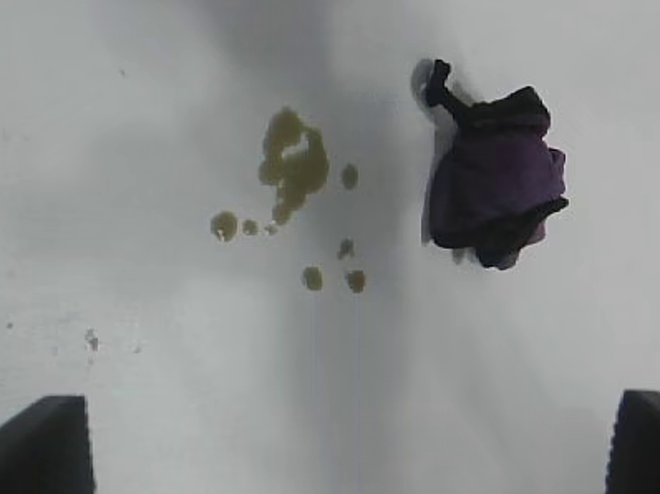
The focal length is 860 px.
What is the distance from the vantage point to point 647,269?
0.570 metres

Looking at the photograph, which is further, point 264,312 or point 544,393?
point 544,393

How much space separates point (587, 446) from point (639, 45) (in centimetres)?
25.7

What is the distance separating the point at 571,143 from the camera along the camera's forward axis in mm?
491

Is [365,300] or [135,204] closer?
[135,204]

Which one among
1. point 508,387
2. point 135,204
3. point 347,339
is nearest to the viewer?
point 135,204

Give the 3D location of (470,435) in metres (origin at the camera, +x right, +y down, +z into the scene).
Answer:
(0.072, 0.096, 0.436)

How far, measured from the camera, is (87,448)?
0.122 meters

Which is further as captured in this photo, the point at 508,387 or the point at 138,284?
the point at 508,387

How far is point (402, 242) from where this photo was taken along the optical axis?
38.9 centimetres

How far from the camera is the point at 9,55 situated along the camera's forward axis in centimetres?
26.3

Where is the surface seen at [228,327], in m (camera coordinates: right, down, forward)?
(-0.038, 0.030, 0.322)

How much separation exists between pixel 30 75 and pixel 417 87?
181 mm

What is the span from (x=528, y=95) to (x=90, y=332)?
223 millimetres

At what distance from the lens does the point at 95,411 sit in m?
0.288

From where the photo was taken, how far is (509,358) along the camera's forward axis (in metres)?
0.459

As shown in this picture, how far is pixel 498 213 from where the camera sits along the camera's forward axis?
0.393 meters

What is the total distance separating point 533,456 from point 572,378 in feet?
0.185

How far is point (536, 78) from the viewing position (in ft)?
1.510

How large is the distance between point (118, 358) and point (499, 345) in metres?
0.227

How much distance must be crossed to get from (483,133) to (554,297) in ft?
0.442

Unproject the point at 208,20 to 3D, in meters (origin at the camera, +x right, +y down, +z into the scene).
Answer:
(-0.044, -0.081, 0.310)

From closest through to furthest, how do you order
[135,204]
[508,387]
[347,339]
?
[135,204]
[347,339]
[508,387]
